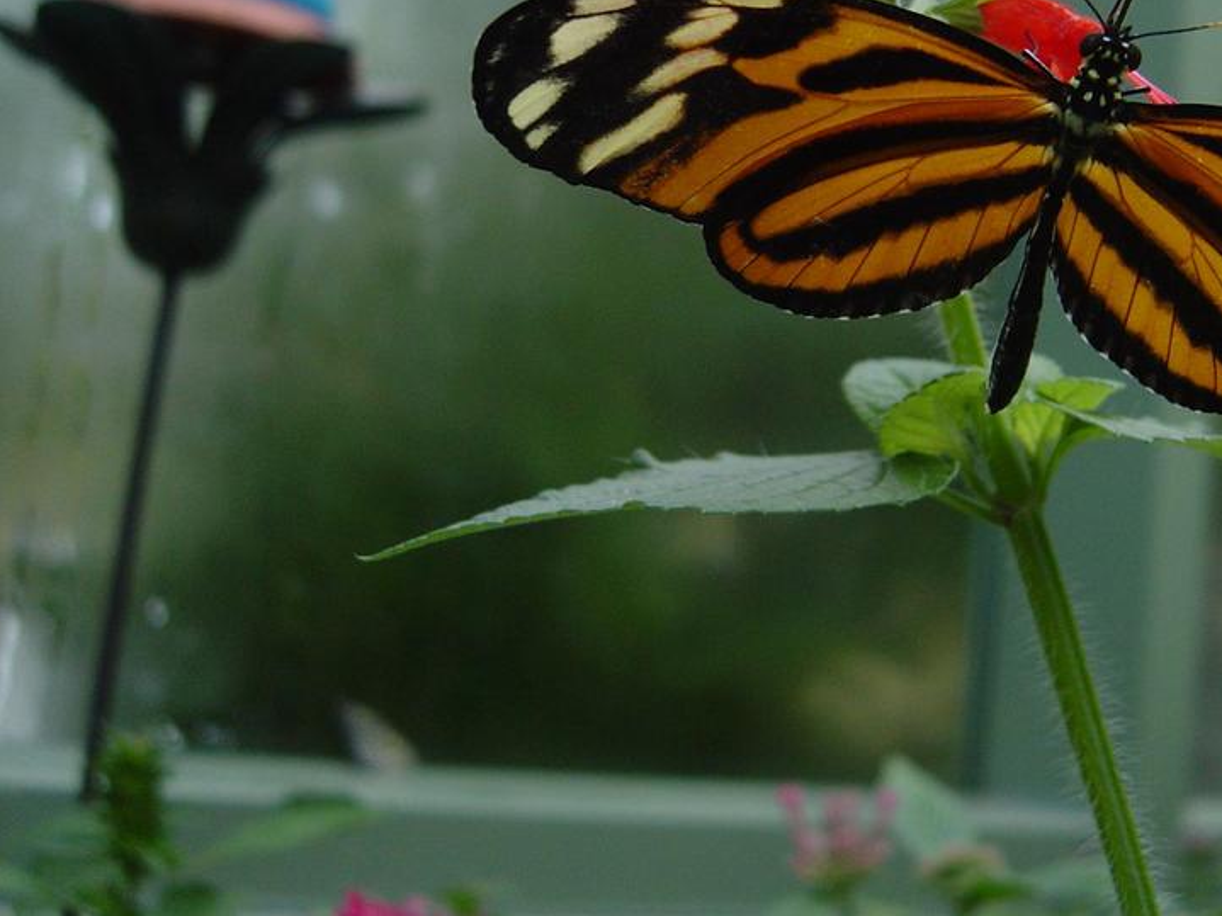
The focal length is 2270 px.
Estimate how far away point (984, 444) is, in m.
0.153
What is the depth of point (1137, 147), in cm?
15.6
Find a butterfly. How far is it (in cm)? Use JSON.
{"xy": [1042, 165], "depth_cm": 15.6}
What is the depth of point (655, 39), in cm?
14.8
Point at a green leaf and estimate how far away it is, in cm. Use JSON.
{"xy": [706, 493], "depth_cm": 13.9}
